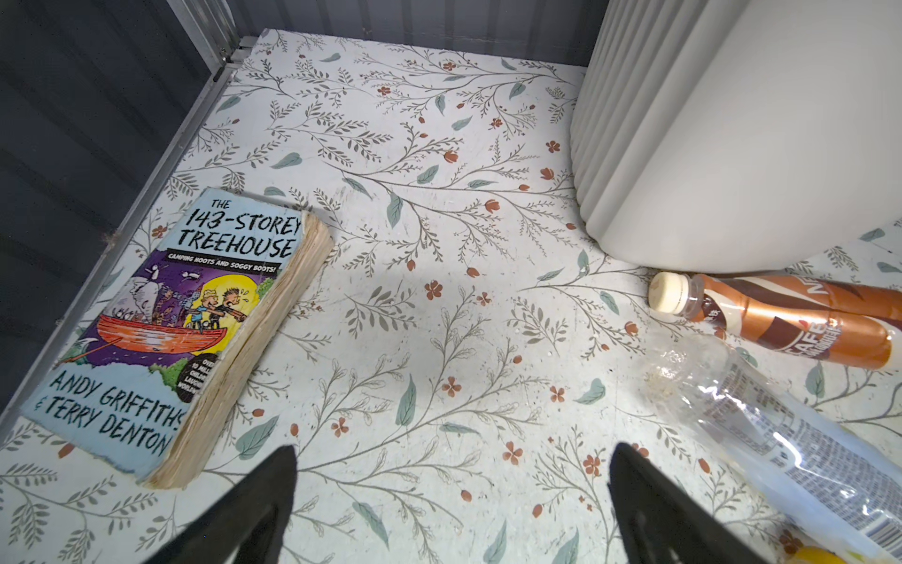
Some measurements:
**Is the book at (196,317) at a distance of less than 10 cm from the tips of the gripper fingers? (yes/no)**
No.

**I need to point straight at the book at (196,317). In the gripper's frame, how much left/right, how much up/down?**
Left 18.9 cm, down 4.1 cm.

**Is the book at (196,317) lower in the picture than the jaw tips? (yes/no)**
No.

